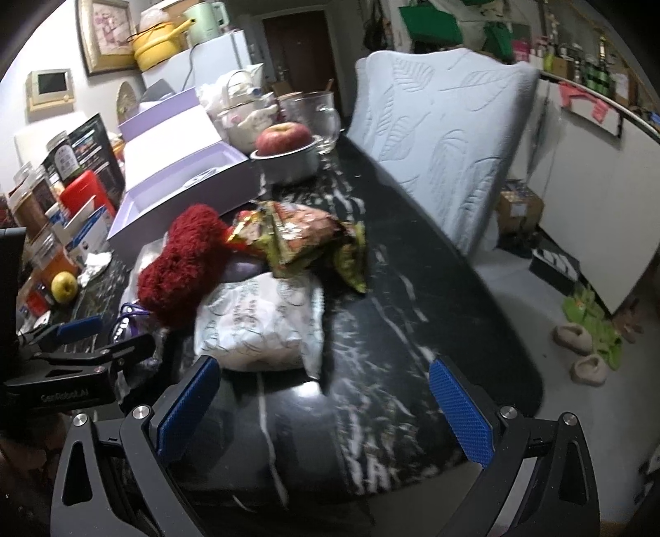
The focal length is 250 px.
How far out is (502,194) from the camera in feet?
3.611

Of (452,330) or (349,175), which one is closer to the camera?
(452,330)

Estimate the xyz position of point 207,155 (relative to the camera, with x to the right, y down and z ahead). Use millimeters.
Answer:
(-238, -256, 432)

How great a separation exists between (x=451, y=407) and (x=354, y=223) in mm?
204

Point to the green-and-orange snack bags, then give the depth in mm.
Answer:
[305, 239], 169 mm

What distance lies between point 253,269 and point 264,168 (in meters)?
0.176

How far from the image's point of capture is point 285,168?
0.988 feet

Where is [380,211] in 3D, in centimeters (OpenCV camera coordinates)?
(6.1, -7.6, 26.3)

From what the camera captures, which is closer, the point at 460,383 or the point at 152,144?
the point at 460,383

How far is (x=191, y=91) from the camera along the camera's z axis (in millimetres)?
446

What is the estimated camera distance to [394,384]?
143 mm

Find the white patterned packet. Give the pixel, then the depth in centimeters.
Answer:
[264,326], 13.9 centimeters

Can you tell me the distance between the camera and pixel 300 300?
0.531 feet

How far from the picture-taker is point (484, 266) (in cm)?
112.2

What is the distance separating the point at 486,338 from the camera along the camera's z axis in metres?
0.150

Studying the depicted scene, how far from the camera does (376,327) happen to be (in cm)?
17.3

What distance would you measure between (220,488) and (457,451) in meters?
0.143

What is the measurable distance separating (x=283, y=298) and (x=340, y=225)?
68 mm

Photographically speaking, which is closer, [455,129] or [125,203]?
[455,129]
